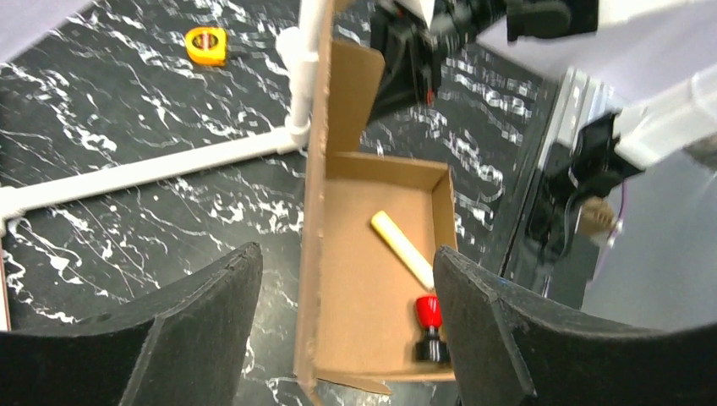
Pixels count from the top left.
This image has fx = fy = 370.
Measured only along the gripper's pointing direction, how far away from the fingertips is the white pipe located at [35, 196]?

18.7 cm ahead.

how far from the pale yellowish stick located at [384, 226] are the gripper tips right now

It measures 33.3 cm.

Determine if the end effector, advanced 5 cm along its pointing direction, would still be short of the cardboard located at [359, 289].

yes

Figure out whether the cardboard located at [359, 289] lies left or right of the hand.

It's right for the cardboard located at [359, 289].

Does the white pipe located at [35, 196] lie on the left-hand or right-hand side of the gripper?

The answer is left.

